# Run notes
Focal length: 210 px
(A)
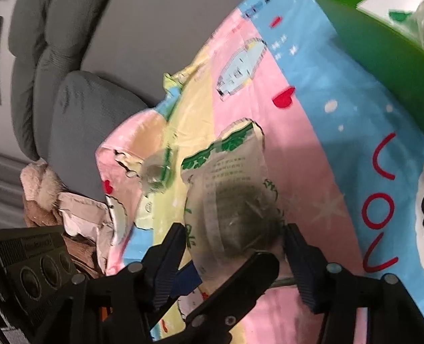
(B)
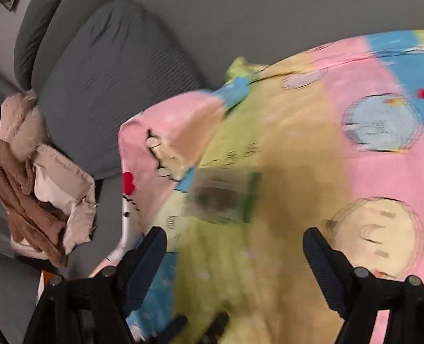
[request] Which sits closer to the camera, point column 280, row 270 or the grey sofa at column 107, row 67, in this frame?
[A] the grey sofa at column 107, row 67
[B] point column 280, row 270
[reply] B
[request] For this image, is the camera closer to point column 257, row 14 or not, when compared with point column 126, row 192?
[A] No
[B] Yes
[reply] A
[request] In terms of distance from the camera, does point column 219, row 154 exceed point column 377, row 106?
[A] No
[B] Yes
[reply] B
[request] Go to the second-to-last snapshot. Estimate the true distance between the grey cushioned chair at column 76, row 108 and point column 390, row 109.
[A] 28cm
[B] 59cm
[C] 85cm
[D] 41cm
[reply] B
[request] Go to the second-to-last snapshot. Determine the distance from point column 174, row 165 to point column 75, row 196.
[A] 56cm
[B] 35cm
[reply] A
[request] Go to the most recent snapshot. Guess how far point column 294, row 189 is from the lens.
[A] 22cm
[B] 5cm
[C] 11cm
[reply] A
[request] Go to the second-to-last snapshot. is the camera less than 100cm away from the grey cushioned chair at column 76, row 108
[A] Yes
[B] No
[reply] A
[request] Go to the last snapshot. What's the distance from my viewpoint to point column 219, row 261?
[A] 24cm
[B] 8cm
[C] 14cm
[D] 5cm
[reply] A
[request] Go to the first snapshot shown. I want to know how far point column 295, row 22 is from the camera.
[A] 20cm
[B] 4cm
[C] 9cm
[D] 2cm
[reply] A
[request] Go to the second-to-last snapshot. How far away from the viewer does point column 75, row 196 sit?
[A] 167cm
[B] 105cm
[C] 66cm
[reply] C
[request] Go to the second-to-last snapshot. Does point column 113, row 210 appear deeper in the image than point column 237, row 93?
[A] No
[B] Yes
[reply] B
